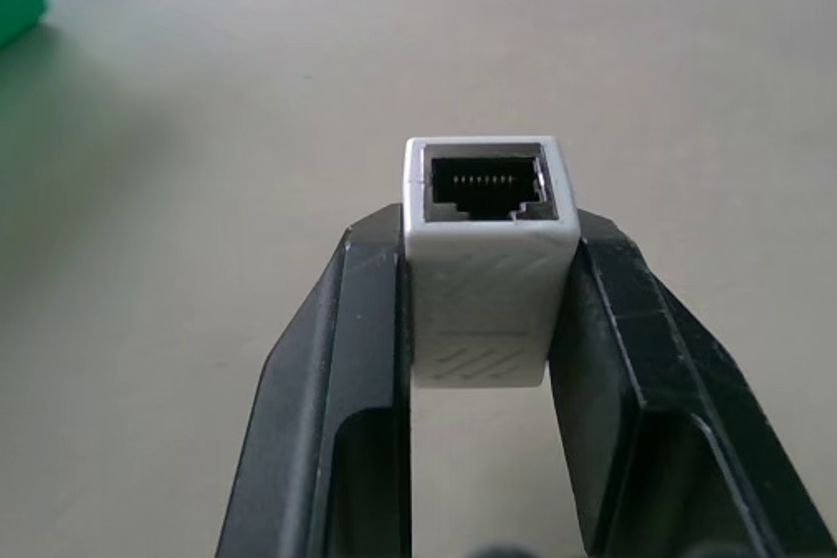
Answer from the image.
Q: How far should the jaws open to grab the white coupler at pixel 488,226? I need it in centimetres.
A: around 1.9 cm
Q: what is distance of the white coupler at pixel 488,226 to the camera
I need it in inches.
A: around 3.0 in
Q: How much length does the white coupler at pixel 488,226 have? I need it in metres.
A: around 0.035 m
